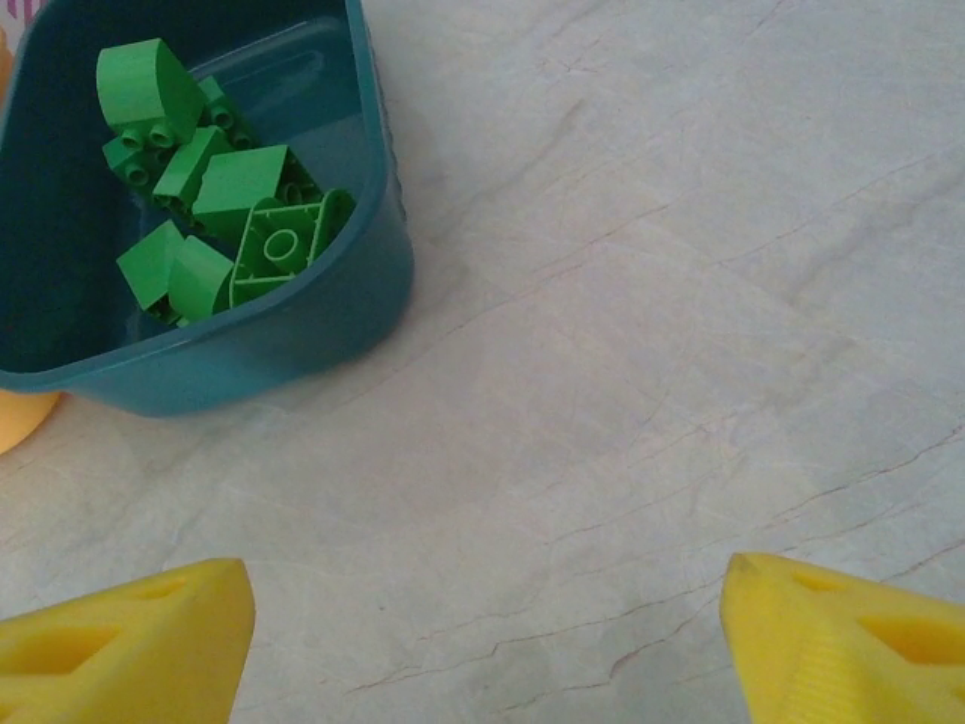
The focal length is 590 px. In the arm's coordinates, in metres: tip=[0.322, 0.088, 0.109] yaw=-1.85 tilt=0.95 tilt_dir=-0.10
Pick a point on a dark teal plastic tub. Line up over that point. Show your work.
Dark teal plastic tub: at (293, 61)
Going straight down, the gripper lands at: (563, 623)
Gap right in the image ≈ -0.127 m
Gap up in the image ≈ 0.283 m
Image right, in the arm's axes = (cos(yaw), sin(yaw)) = (cos(-1.85), sin(-1.85)) = (-0.276, -0.961)
Image up, in the arm's axes = (-sin(yaw), cos(yaw)) = (0.961, -0.276)
Move = gap right × image right + gap up × image up = -0.127 × (-0.276, -0.961) + 0.283 × (0.961, -0.276) = (0.307, 0.044) m
Target = tip + move = (0.322, 0.088) + (0.307, 0.044) = (0.629, 0.132) m
Length of the move = √(0.307² + 0.044²) = 0.310 m
Lined up already (within 0.02 m)? 0.310 ≥ 0.02, so no
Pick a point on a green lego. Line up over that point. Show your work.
Green lego: at (153, 101)
Going straight down, the gripper lands at: (563, 623)
Gap right in the image ≈ -0.152 m
Gap up in the image ≈ 0.201 m
Image right, in the arm's axes = (cos(yaw), sin(yaw)) = (cos(-1.85), sin(-1.85)) = (-0.276, -0.961)
Image up, in the arm's axes = (-sin(yaw), cos(yaw)) = (0.961, -0.276)
Move = gap right × image right + gap up × image up = -0.152 × (-0.276, -0.961) + 0.201 × (0.961, -0.276) = (0.235, 0.091) m
Target = tip + move = (0.322, 0.088) + (0.235, 0.091) = (0.557, 0.179) m
Length of the move = √(0.235² + 0.091²) = 0.252 m
Lined up already (within 0.02 m)? 0.252 ≥ 0.02, so no
